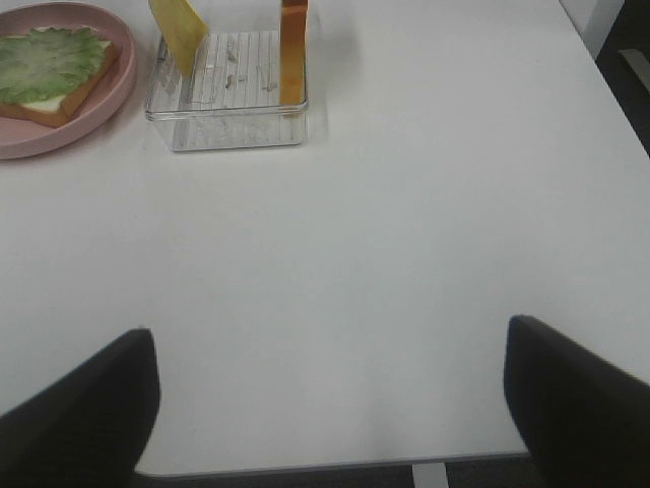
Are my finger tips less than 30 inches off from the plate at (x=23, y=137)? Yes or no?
yes
